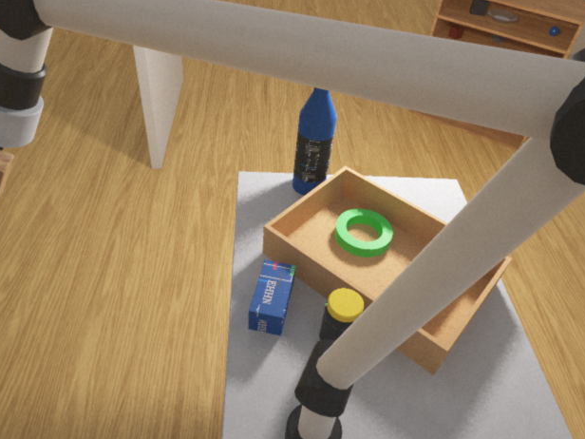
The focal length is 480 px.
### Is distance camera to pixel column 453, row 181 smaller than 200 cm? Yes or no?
Yes.

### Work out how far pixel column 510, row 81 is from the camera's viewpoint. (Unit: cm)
26.7 cm.

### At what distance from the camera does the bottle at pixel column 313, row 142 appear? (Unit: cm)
96.9 cm.

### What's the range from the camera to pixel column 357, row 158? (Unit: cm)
230.2 cm.

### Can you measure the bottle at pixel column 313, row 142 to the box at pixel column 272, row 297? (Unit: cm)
34.3 cm.

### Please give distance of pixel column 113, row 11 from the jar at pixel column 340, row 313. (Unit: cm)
50.9 cm.

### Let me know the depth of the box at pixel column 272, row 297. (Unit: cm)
79.8 cm.

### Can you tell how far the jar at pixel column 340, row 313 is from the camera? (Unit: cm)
72.7 cm.

